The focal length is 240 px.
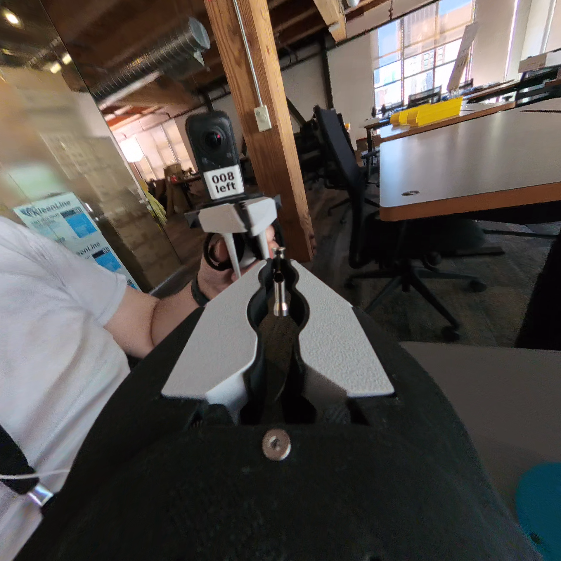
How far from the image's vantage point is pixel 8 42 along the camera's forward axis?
154.2 cm

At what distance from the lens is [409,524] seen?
0.131 ft

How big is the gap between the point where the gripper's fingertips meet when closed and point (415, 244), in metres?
0.970

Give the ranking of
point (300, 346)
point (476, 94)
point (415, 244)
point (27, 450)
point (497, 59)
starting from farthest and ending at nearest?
point (497, 59)
point (476, 94)
point (415, 244)
point (27, 450)
point (300, 346)

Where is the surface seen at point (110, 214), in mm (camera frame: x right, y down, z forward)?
(-1473, -575, 2034)

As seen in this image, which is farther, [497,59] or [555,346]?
[497,59]

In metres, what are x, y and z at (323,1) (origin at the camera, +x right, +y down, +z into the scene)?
(0.743, -4.772, 4.031)

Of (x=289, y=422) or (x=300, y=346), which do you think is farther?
(x=289, y=422)

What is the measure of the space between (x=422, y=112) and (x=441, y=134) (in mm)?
799

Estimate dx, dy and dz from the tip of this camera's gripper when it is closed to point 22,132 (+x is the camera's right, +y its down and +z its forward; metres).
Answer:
(-1.711, -0.971, 1.409)

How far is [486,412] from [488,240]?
193.1 cm

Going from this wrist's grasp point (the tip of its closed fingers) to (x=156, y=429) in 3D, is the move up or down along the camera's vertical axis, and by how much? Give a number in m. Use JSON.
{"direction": "down", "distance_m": 0.049}

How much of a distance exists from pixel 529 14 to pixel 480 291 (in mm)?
6984

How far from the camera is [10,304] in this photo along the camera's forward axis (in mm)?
259

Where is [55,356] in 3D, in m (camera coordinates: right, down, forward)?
(-0.252, 0.086, 0.264)

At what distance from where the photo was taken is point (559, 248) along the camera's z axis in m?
0.501

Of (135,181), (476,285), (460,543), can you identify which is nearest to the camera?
(460,543)

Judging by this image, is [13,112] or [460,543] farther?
[13,112]

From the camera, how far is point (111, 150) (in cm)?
206.5

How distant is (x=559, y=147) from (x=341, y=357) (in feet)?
2.672

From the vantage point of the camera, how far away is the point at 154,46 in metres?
3.700

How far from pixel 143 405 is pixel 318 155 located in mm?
4749

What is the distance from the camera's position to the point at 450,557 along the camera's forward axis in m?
0.037

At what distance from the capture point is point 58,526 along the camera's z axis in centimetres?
4.3

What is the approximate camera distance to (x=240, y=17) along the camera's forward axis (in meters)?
1.283

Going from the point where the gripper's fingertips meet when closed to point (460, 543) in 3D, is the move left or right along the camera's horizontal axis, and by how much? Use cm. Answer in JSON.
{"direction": "right", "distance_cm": 3.1}

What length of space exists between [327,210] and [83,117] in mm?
2435
